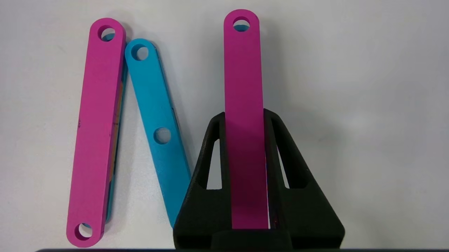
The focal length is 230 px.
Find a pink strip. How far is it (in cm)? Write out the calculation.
Pixel: (243, 99)
Edges: (225, 120), (263, 118)
Size in the image = √((263 − 225)² + (120 − 118)²) = 38 px
Real size ≈ 2.0 cm
Distance = focal length × real size ÷ size in the image = 230 × 2.0 ÷ 38 = 12.1 cm
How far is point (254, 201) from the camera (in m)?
0.117
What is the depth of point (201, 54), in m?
0.139
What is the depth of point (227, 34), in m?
0.123
